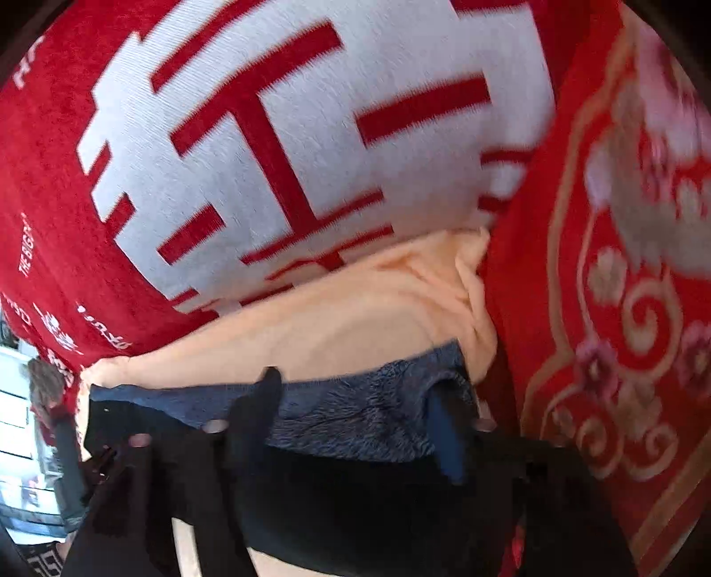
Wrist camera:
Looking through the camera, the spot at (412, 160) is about 0.14 m away.
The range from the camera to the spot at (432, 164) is 0.14 m.
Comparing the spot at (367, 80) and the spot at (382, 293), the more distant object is the spot at (382, 293).
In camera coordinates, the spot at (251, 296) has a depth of 0.26 m.
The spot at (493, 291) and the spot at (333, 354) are 0.13 m apart.
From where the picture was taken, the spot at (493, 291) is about 0.17 m away.
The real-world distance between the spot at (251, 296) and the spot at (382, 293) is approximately 0.13 m.
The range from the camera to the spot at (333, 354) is 0.21 m.
